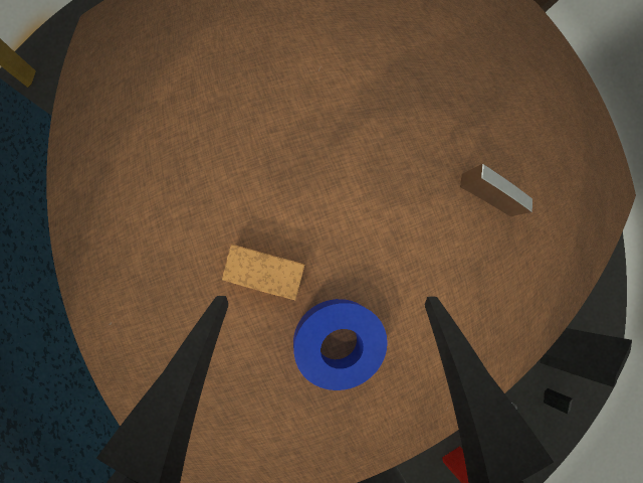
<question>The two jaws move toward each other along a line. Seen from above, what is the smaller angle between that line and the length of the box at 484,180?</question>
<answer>18 deg</answer>
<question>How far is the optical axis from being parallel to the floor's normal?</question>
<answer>9 deg</answer>
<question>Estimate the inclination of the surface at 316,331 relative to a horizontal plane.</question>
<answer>0 deg</answer>
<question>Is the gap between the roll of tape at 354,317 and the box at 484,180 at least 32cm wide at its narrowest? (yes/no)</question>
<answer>No</answer>
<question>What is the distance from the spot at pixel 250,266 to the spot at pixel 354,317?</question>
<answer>8cm</answer>
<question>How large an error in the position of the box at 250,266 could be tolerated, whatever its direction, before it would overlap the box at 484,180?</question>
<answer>17cm</answer>
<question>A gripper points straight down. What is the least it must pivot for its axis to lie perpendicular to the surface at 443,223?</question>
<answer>0 deg</answer>
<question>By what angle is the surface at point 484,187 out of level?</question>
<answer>89 deg</answer>
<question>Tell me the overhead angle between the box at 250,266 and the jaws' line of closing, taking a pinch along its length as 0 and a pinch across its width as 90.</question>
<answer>15 deg</answer>
